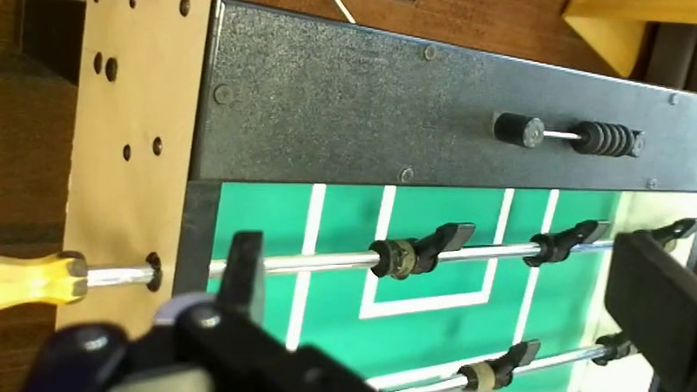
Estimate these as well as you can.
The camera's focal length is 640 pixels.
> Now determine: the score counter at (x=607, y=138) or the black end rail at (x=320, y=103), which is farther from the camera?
The score counter
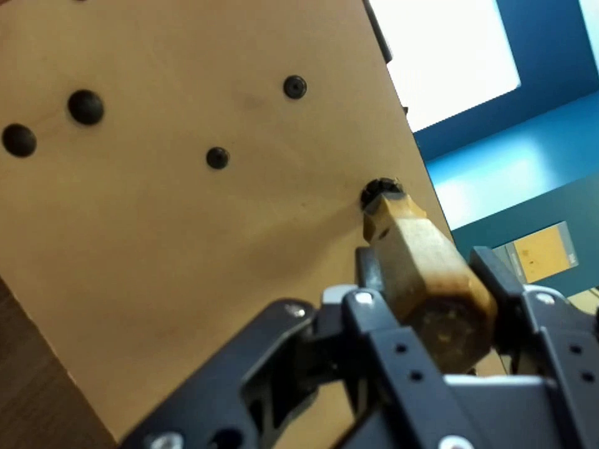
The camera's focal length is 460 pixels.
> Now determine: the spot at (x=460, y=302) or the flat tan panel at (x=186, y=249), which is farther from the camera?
The flat tan panel at (x=186, y=249)
